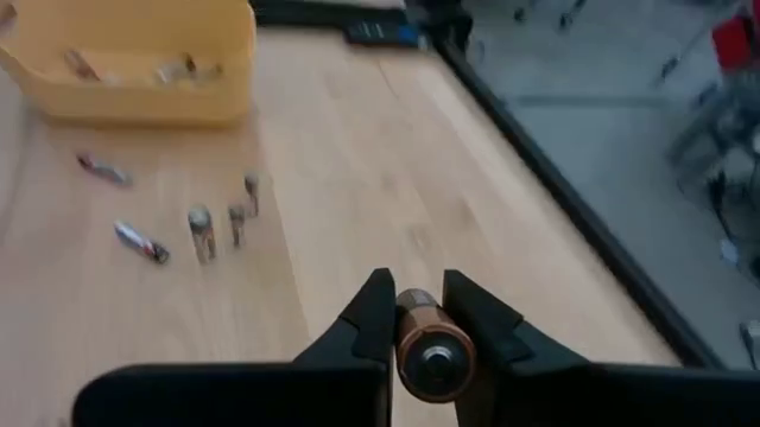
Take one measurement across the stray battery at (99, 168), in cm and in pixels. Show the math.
Physical size ≈ 4.9 cm
Edges: (76, 156), (131, 184)
Size in pixels = √((131 - 76)² + (184 - 156)²) = 62 px
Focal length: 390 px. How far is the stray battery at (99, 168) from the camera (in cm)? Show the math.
Depth = focal length × physical size / size in pixels = 390 × 4.9 / 62 = 30.8 cm
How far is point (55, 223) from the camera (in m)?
0.277
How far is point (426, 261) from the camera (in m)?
0.333
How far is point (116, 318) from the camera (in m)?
0.245
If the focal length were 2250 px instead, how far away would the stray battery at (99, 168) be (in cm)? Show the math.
Depth = focal length × physical size / size in pixels = 2250 × 4.9 / 62 = 177.8 cm
